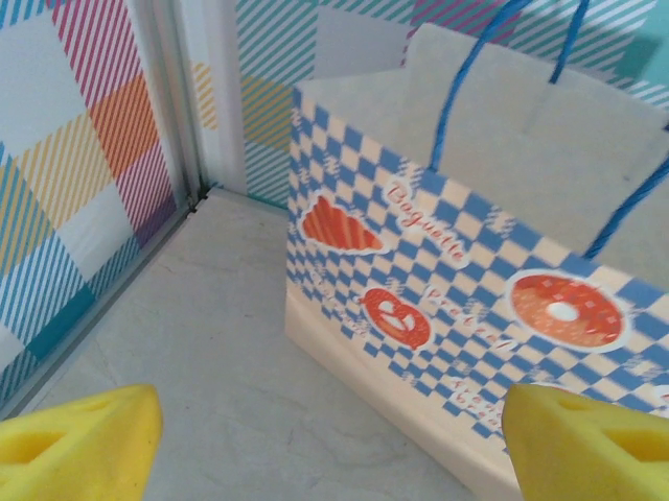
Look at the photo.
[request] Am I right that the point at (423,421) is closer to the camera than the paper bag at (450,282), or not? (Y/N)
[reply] N.
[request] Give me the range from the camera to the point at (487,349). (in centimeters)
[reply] 23.3 cm.
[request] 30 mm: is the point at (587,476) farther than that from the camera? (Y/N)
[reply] Y.
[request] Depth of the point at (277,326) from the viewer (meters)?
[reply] 0.442 m.
